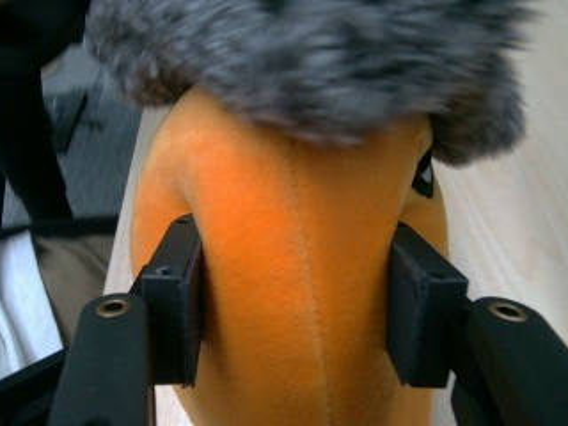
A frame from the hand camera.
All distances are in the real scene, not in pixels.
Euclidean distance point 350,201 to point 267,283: 1.0 inches
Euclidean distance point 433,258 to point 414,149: 1.0 inches
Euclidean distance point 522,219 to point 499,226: 0.6 inches
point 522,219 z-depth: 9.7 inches
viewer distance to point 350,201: 3.2 inches
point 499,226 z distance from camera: 9.5 inches
